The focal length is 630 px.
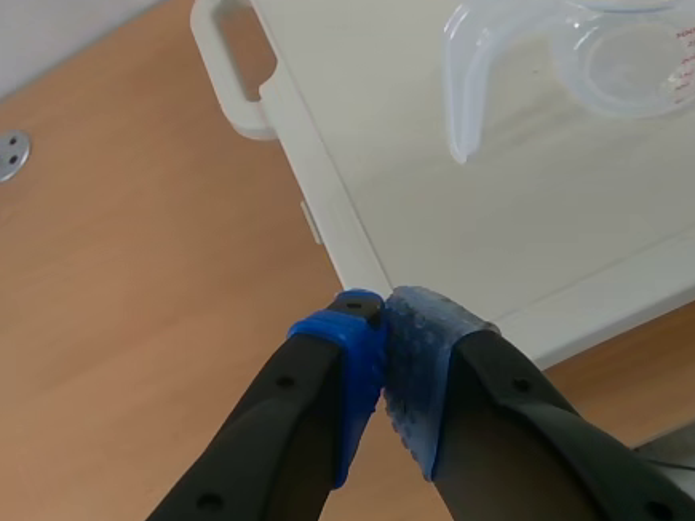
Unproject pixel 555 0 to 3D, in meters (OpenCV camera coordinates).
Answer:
(0.079, -0.099, 0.247)

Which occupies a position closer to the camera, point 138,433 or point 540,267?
point 540,267

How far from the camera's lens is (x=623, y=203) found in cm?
28.8

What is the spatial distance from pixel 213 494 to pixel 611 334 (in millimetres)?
245

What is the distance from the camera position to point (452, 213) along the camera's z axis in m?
0.309

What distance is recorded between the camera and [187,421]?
54.8 centimetres

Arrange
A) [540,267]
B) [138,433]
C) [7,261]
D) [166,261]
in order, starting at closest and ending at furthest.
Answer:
1. [540,267]
2. [138,433]
3. [166,261]
4. [7,261]

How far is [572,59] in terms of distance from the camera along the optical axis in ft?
0.903

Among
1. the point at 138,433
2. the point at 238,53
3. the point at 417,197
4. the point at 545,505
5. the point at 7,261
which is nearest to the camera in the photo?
the point at 545,505

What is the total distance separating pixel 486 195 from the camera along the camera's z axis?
309 mm

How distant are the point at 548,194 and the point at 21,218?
2.060 ft

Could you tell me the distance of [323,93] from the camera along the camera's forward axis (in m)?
0.363

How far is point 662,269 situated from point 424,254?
0.338 feet

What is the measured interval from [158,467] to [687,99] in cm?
47.8

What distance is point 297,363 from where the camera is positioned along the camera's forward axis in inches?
3.86

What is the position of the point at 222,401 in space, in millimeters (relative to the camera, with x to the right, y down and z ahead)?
(-110, 125, 546)

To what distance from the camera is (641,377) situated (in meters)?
0.454

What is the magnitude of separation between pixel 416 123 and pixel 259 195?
0.310 metres

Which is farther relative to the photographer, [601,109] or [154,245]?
[154,245]

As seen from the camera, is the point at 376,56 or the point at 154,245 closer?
the point at 376,56

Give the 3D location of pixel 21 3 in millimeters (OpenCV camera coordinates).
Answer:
(-384, -303, 739)

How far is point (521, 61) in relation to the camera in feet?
1.099

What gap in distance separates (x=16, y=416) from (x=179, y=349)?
0.617 feet
